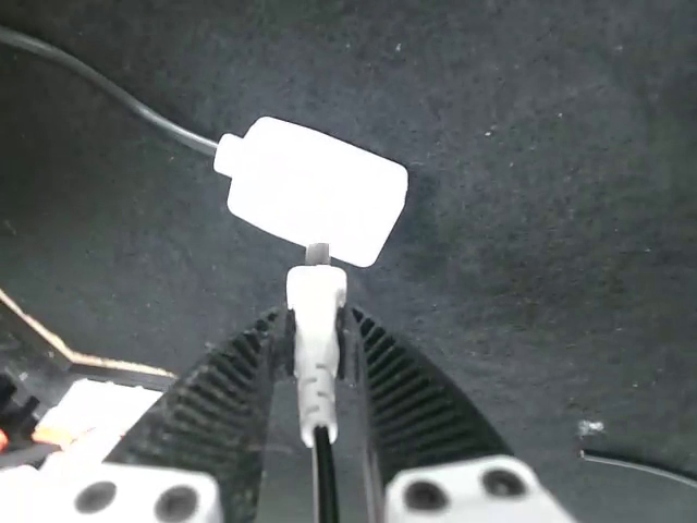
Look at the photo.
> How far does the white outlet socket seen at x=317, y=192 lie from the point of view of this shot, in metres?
0.145 metres or so.
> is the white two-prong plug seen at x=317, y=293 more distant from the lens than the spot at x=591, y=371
no
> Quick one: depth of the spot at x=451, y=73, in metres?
About 0.133 metres.
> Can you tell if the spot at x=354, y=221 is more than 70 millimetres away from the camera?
yes
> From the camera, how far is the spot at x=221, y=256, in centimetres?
18.6 centimetres or so.
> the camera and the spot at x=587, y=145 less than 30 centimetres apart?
yes
